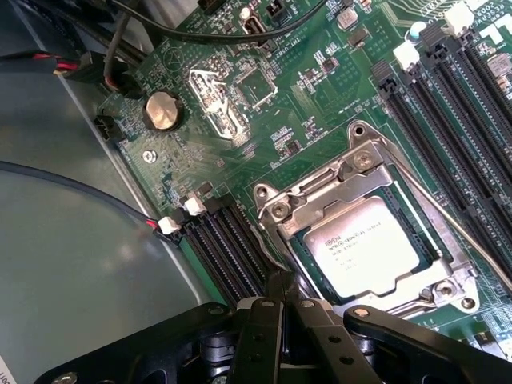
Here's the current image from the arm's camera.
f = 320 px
Quick check: width of the cpu? Answer: Roughly 4.2 centimetres.
What is the depth value of the cpu? Answer: Roughly 14.7 centimetres.
